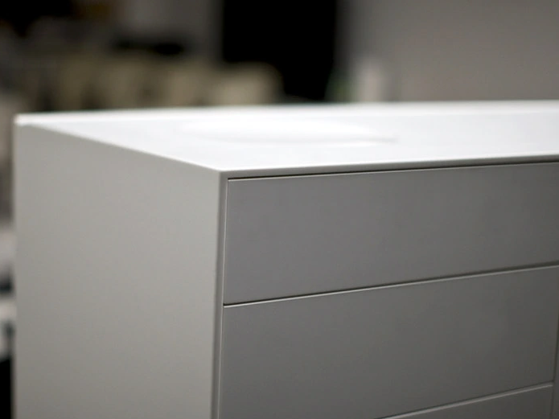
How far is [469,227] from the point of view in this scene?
161 cm

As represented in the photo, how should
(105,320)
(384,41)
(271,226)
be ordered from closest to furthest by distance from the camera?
(271,226) → (105,320) → (384,41)

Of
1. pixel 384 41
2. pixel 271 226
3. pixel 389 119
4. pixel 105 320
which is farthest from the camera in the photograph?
pixel 384 41

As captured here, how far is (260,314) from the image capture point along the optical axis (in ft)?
4.53

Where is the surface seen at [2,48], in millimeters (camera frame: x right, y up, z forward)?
(-2433, 1413, 7749)

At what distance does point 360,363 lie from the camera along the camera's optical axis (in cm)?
152

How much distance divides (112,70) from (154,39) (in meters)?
1.31

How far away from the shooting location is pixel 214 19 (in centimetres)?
756

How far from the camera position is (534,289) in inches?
68.5

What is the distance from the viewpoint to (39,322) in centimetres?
185

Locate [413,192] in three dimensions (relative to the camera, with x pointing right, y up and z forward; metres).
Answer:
(0.23, 0.03, 1.52)

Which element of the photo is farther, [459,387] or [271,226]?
[459,387]

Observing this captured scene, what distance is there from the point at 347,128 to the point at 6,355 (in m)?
2.07

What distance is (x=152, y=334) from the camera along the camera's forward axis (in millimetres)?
1491

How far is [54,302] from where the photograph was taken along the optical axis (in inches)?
70.6

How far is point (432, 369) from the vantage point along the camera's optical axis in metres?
1.62

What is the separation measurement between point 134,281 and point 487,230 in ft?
2.09

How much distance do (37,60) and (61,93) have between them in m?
0.70

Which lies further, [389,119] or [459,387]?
[389,119]

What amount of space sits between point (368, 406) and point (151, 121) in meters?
0.82

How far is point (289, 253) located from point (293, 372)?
198 mm

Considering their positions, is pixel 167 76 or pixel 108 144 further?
pixel 167 76

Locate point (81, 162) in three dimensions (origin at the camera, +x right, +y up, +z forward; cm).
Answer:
(-37, 9, 166)
